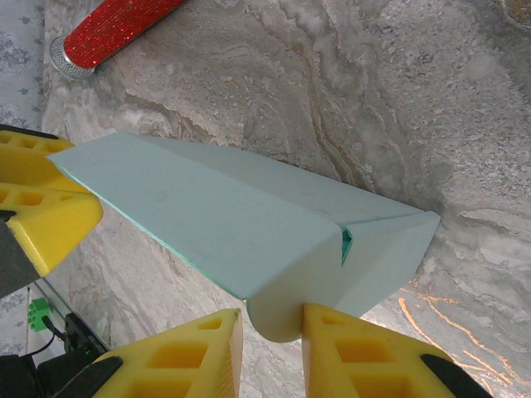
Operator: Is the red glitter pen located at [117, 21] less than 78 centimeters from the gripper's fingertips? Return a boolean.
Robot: true
